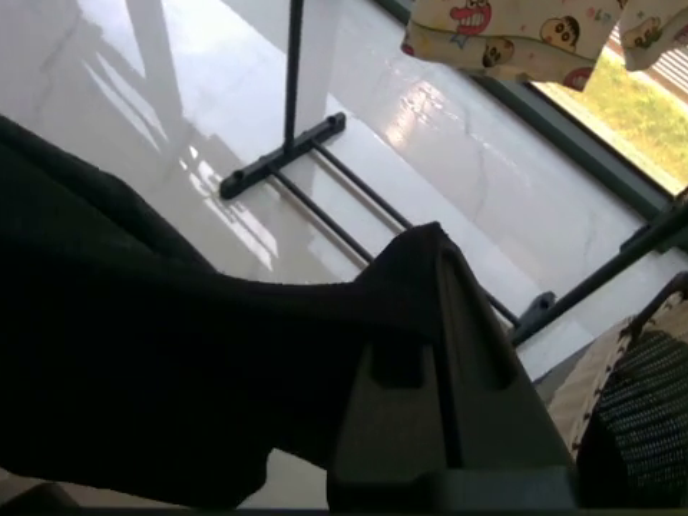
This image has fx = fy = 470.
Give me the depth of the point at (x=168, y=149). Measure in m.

1.14

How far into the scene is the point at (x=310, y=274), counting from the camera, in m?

1.03

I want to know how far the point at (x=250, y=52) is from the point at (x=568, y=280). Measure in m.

1.06

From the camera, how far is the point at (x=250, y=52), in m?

1.33

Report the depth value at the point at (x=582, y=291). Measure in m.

0.74

